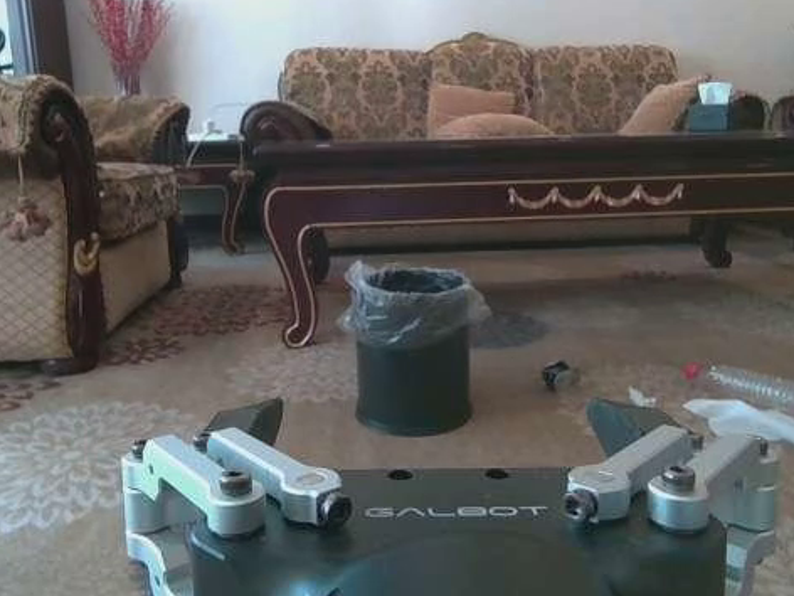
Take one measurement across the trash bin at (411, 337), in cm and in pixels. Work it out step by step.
Actual size ~ 34.2 cm
Edge pixels: (402, 435), (419, 268)
Apparent size = sqrt((419 - 402)**2 + (435 - 268)**2) = 168 px
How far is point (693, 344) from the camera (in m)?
1.648
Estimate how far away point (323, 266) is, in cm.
236.1
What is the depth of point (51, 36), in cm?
331.6
